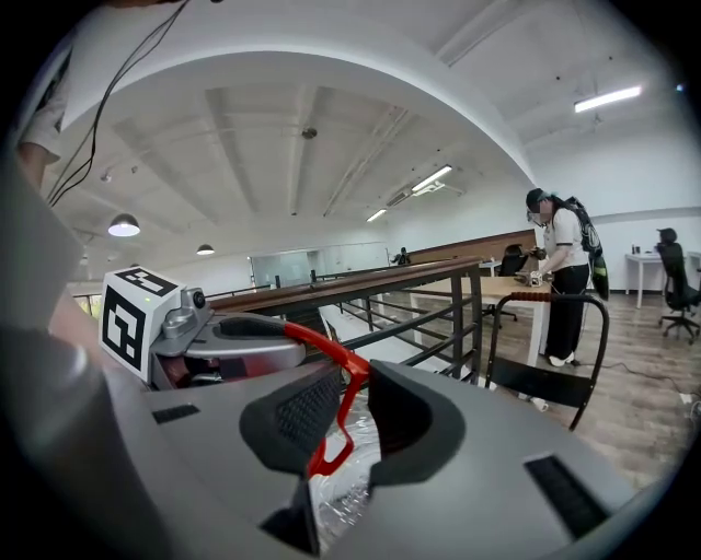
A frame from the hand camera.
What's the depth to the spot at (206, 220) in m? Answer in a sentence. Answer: The spot at (206, 220) appears at a camera distance of 4.80 meters.
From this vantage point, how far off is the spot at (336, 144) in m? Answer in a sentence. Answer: Looking through the camera, the spot at (336, 144) is about 2.89 meters away.
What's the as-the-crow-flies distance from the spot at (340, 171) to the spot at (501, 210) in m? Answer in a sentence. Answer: The direct distance between the spot at (340, 171) and the spot at (501, 210) works out to 4.26 meters.
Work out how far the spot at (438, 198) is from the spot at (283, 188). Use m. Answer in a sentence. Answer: The distance of the spot at (438, 198) from the spot at (283, 188) is about 4.87 meters.
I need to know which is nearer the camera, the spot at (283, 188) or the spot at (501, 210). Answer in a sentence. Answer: Measured from the camera, the closer of the spot at (283, 188) and the spot at (501, 210) is the spot at (501, 210).
